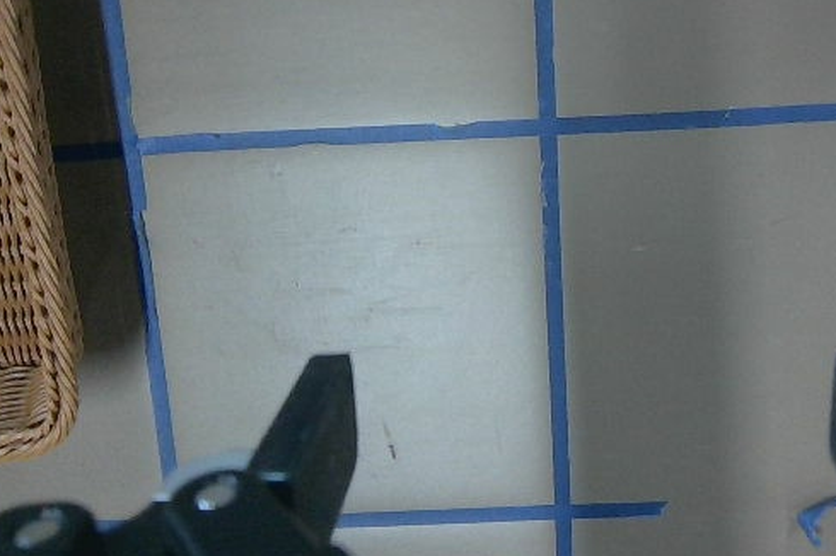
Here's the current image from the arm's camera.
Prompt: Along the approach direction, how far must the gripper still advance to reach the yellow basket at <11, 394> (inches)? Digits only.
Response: 9.8

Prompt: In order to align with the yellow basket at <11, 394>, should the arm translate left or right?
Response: left

